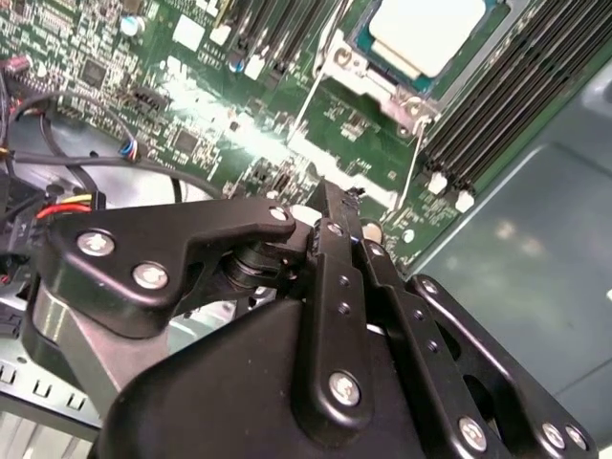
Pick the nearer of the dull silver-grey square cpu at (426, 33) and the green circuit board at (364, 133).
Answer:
dull silver-grey square cpu
